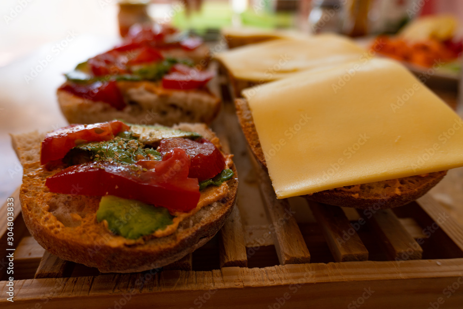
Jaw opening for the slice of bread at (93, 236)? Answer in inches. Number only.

3.0

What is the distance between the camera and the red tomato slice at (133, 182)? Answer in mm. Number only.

142

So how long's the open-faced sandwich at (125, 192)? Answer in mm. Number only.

85

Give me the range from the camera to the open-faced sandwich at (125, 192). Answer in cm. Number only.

14.3

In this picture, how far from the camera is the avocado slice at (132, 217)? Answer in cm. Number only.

14.1

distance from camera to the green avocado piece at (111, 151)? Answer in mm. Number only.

162

